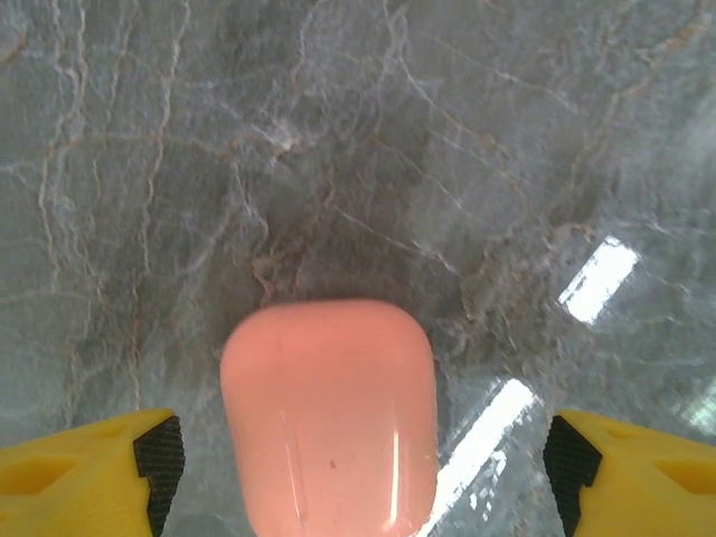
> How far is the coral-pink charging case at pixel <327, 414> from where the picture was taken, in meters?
0.088
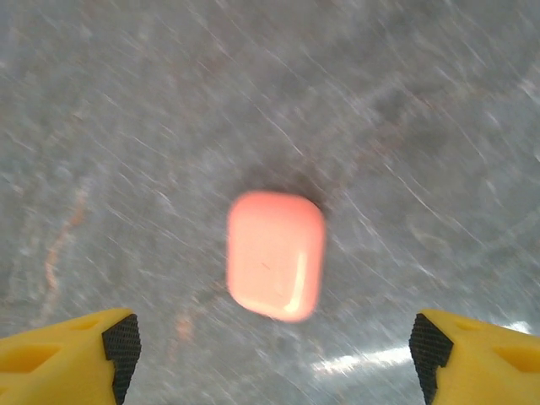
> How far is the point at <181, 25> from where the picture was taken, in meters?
0.155
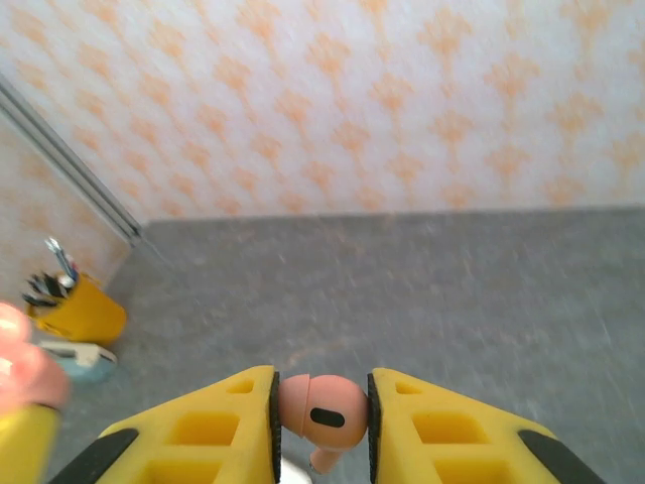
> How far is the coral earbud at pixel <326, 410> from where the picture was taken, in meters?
0.086
